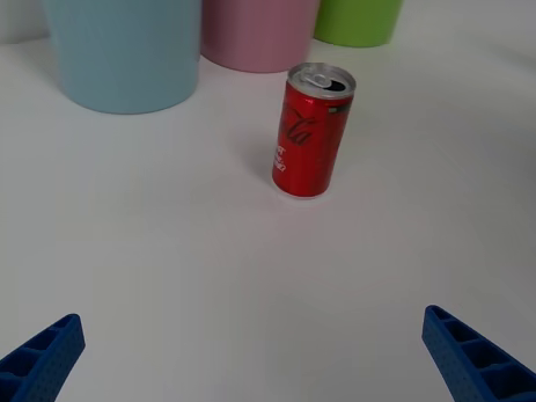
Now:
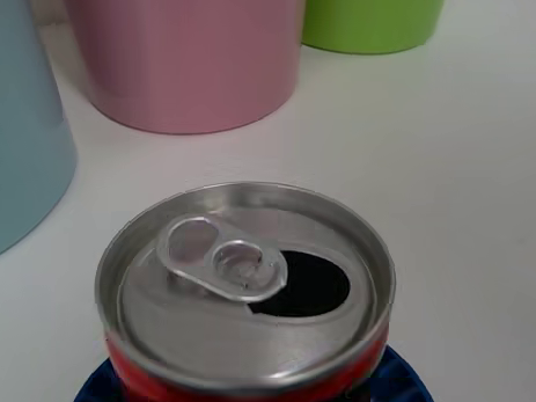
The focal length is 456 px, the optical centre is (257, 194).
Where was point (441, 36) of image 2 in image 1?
[394, 42]
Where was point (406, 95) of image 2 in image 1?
[367, 68]
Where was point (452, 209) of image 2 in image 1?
[378, 113]
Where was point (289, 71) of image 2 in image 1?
[306, 47]
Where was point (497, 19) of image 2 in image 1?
[431, 36]
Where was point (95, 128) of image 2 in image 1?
[203, 65]
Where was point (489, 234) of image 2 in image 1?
[392, 123]
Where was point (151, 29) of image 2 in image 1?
[245, 16]
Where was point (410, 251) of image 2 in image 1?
[355, 125]
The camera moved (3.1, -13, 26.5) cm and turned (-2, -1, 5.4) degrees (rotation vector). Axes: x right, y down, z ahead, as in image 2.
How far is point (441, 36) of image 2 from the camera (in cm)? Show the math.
Match in image 1: (394, 42)
Lens distortion: small
Corrected for the turn = (394, 42) rotated by (2, 1, -5.4) degrees = (389, 10)
Disparity in x = 389 - 441 = -52 px
Pixels from centre = 389 - 257 = 132 px
Depth = (focal length * move right - pixels from centre * move ahead) / disparity = (456 * 3.1 - 132 * 26.5) / (-52) = (1413.6 - 3498) / (-52) = -2084.4 / (-52) = 40.1 cm
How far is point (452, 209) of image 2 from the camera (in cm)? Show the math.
Match in image 1: (378, 113)
Lens distortion: small
Corrected for the turn = (378, 113) rotated by (2, 1, -5.4) degrees = (378, 84)
Disparity in y = 84 - 209 = -125 px
Pixels from centre = 84 - 194 = -110 px
Depth = (focal length * move down - pixels from centre * move ahead) / disparity = (456 * (-13) - (-110) * 26.5) / (-125) = (-5928 - (-2915)) / (-125) = -3013 / (-125) = 24.1 cm
